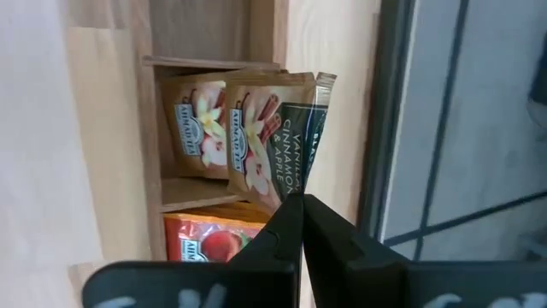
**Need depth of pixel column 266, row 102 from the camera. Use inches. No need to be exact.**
5 in.

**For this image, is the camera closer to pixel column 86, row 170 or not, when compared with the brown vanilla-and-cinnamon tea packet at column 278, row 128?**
No.

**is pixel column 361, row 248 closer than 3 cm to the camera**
No.

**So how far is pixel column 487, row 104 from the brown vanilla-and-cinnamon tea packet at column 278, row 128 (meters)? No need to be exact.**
2.26 m.

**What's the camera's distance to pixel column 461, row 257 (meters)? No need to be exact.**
2.25 m.

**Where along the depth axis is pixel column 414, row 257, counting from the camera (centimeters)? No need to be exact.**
193 cm.

